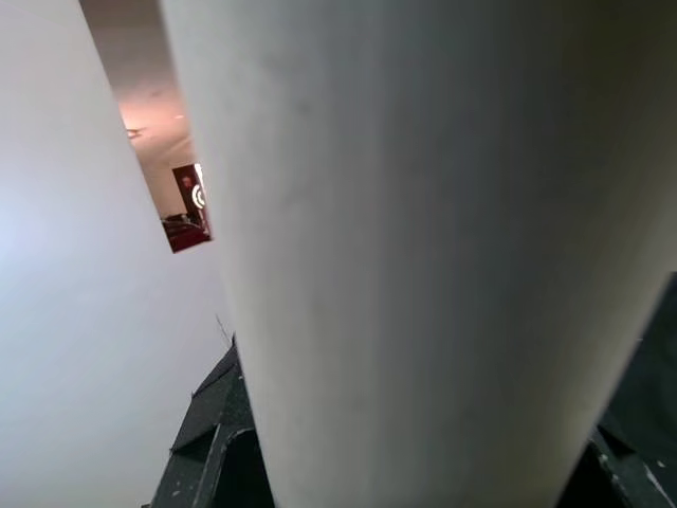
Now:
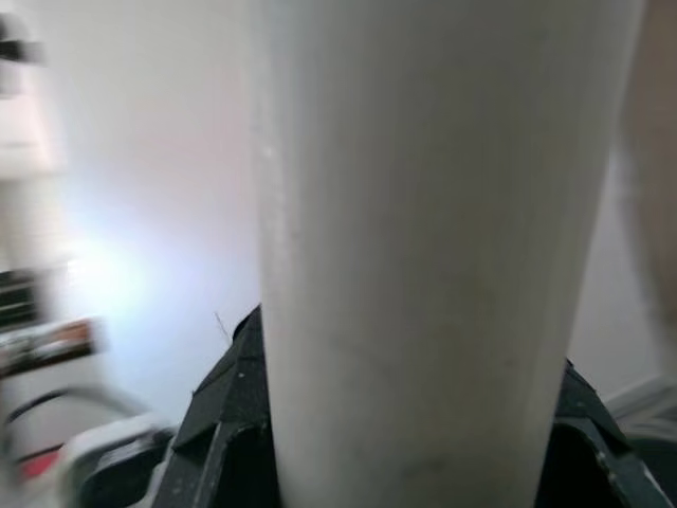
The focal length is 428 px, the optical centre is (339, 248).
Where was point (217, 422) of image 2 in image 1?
on the gripper
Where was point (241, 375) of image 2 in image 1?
on the gripper
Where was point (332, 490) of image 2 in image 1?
out of view
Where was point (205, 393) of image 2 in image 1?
on the gripper
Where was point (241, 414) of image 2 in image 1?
on the gripper
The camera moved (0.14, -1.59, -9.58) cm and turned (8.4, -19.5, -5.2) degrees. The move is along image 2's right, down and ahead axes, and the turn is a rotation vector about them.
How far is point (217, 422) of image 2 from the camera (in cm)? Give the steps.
Same point in image 1: it moves with the camera, so can't triangulate
Depth by eye ≈ 6.0 cm
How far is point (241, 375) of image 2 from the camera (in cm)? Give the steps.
Same point in image 1: it moves with the camera, so can't triangulate
Depth by eye ≈ 6.6 cm
